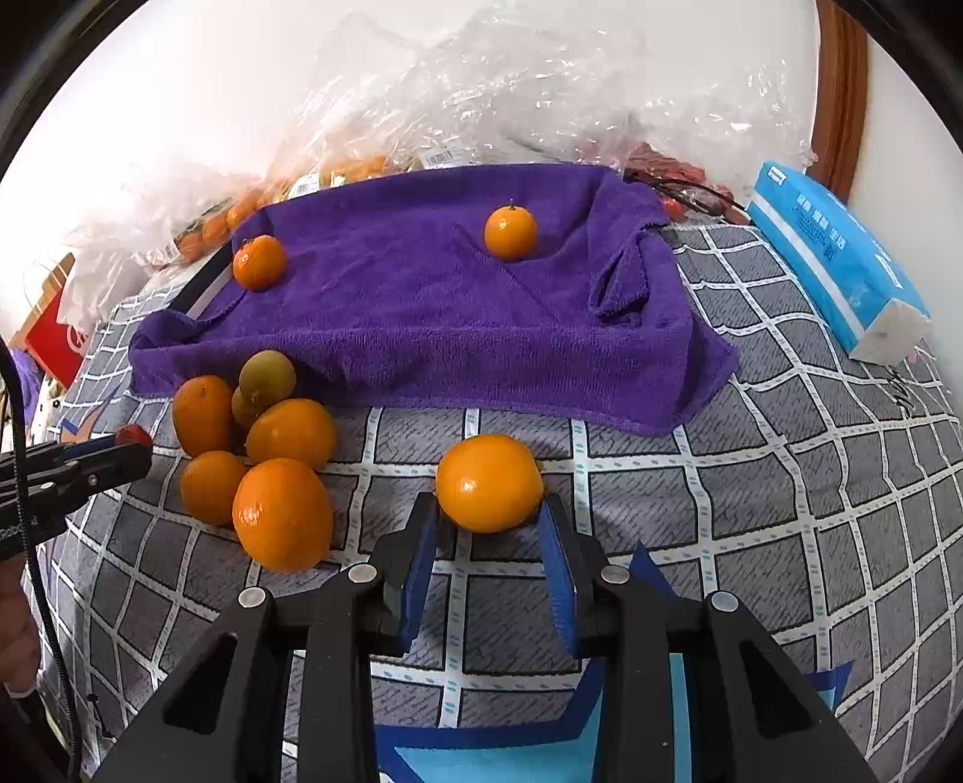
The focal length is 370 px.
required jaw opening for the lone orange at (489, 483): 0.032 m
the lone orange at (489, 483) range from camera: 0.104 m
